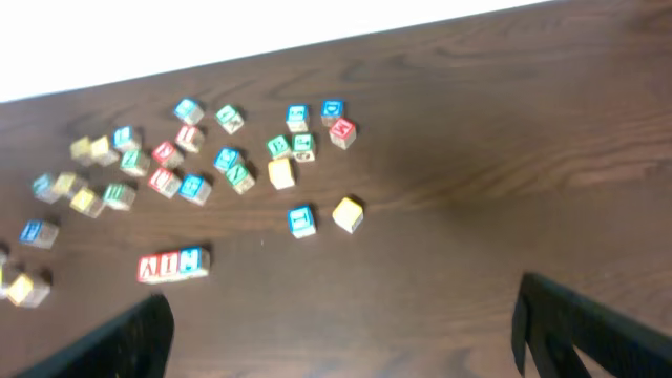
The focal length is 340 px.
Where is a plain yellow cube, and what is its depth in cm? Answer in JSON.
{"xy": [280, 176], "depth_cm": 49.4}
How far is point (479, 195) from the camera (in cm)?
47.2
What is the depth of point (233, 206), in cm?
51.8
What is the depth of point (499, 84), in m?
0.545
